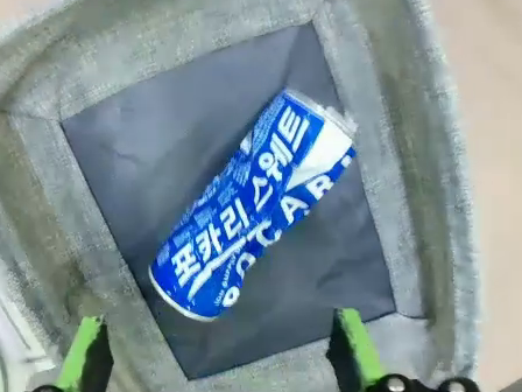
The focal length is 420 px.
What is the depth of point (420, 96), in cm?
18.1
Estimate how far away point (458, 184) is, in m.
0.17
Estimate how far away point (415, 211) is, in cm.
24.3
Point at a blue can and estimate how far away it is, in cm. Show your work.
Position in the image: (253, 203)
Edges: (215, 178), (284, 231)
Size in the image = sqrt((284 - 215)^2 + (231 - 178)^2) = 87 px
Actual size: about 4.7 cm
Distance = focal length * actual size / size in the image = 420 * 4.7 / 87 = 22.7 cm
